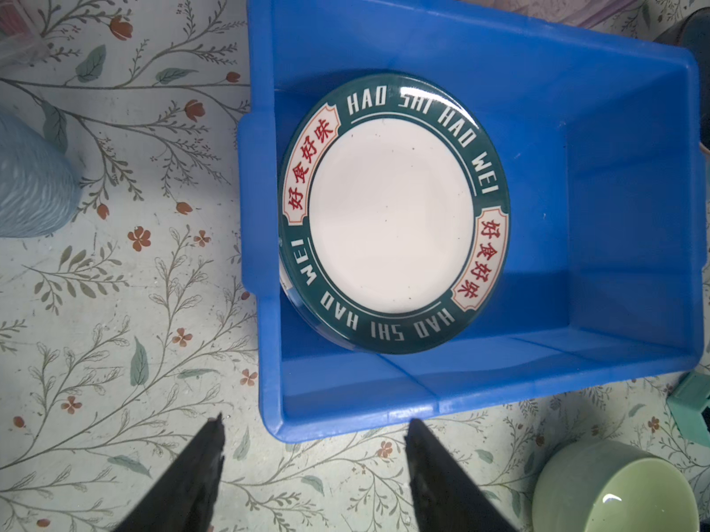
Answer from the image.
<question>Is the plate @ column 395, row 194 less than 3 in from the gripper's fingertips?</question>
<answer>Nope</answer>
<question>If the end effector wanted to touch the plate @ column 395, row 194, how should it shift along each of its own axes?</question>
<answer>Right 2.9 in, up 1.0 in and forward 7.2 in</answer>
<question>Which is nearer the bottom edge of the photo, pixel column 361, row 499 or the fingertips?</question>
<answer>Pixel column 361, row 499</answer>
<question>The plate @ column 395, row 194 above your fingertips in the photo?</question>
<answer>Yep</answer>
